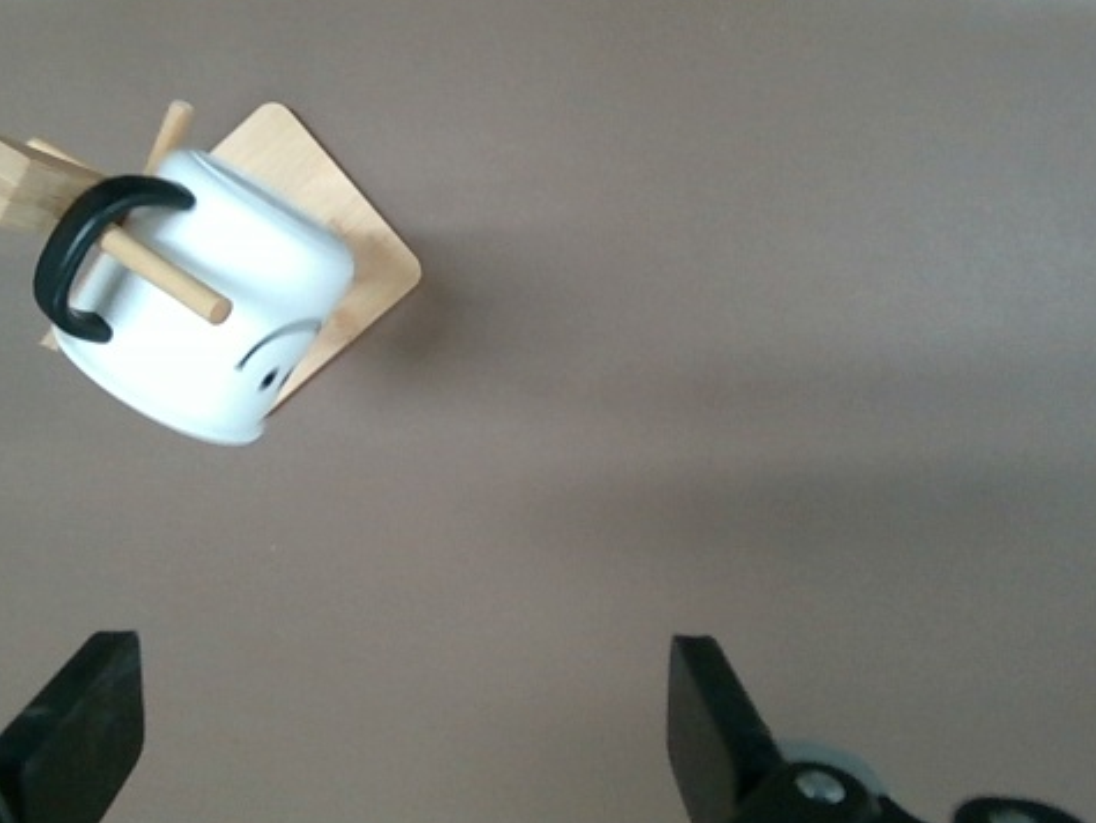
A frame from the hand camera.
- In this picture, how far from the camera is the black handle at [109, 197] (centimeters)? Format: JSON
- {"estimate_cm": 30.5}
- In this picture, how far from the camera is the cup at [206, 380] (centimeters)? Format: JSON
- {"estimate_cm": 33.5}
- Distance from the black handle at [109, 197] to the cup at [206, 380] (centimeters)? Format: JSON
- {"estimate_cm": 7.5}
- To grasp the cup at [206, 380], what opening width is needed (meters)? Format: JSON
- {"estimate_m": 0.105}
